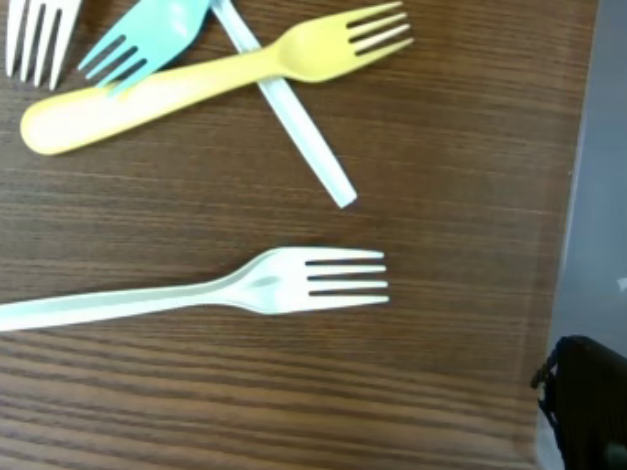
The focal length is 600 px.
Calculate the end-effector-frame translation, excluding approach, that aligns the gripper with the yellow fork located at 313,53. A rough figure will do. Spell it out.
right by sixteen millimetres; up by three millimetres
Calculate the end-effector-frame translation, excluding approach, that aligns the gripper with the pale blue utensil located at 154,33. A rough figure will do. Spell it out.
left by forty-six millimetres; up by thirteen millimetres
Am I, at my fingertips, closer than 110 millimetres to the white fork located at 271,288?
nope
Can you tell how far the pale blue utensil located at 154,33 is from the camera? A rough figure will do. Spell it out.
two hundred thirty-one millimetres
